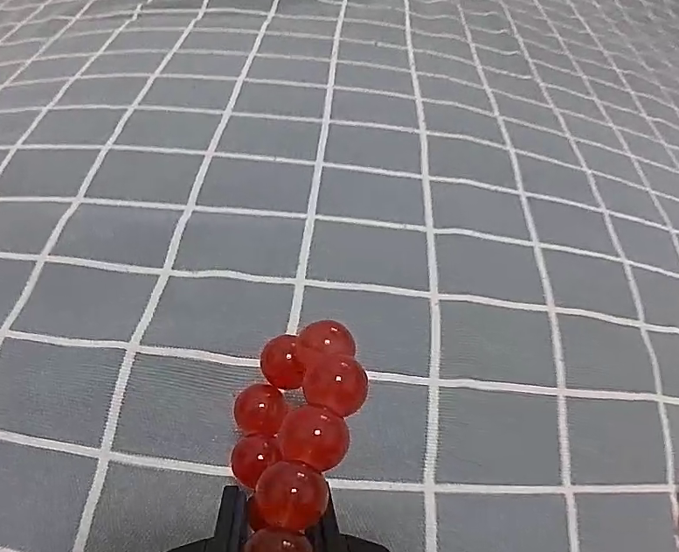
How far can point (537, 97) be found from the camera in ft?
1.116

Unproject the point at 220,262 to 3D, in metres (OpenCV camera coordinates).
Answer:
(-0.044, -0.005, 0.196)

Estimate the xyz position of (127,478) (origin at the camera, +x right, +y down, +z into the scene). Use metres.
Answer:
(-0.060, 0.056, 0.136)

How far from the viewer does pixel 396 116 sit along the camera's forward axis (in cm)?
28.2

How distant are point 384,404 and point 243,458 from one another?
6.9 centimetres

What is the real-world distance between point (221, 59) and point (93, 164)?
0.120 m

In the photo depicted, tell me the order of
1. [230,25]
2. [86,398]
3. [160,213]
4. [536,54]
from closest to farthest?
1. [86,398]
2. [160,213]
3. [230,25]
4. [536,54]

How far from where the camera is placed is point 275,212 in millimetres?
218

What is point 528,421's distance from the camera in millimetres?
170

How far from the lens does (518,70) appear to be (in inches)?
14.37

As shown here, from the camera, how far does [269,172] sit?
235mm

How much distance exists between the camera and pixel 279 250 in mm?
204

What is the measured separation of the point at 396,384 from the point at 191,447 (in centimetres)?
6.8

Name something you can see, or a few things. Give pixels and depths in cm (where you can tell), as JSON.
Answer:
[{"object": "bed", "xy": [103, 153], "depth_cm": 23.2}, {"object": "red bead bracelet", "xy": [295, 442]}]

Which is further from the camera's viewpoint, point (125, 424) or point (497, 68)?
point (497, 68)

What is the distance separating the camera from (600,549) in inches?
5.57

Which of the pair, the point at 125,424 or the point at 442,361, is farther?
the point at 442,361

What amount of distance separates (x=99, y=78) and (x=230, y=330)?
0.658 feet
